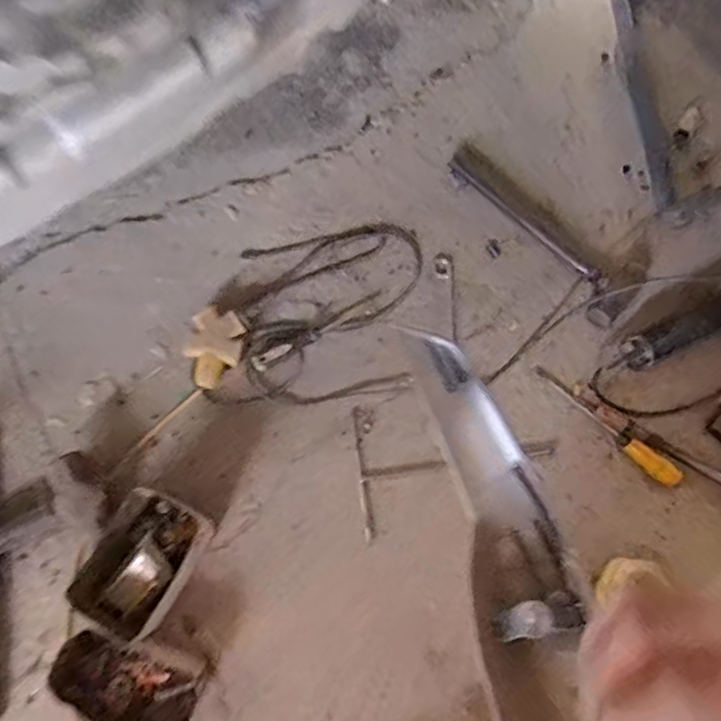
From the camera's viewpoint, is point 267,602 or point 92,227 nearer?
point 267,602

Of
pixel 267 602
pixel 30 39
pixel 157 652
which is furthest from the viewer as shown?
pixel 267 602

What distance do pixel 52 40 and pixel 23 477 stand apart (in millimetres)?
697

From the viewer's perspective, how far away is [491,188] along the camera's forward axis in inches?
39.97

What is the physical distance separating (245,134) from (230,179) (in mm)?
88

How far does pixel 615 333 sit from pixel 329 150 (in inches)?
21.34

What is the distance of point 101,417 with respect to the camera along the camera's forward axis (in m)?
0.89

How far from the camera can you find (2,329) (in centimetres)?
91.3

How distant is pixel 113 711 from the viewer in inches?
29.51

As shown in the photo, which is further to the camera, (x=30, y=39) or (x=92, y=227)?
(x=92, y=227)

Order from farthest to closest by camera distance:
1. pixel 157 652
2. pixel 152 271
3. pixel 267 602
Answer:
pixel 152 271 → pixel 267 602 → pixel 157 652

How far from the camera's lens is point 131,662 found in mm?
774

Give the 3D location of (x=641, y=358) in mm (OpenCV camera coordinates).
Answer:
(422, -1, 926)

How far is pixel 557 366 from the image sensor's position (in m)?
0.95

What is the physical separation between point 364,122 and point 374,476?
595 millimetres

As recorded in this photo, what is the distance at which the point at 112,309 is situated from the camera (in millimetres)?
950

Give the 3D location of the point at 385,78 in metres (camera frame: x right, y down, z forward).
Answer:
(0.042, -0.481, 1.071)

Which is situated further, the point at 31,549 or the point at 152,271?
the point at 152,271

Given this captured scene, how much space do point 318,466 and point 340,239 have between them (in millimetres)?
360

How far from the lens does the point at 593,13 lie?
112.0 cm

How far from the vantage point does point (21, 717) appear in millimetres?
774

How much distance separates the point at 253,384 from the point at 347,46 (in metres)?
0.61

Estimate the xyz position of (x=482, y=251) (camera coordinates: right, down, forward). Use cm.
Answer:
(19.3, -17.1, 98.3)
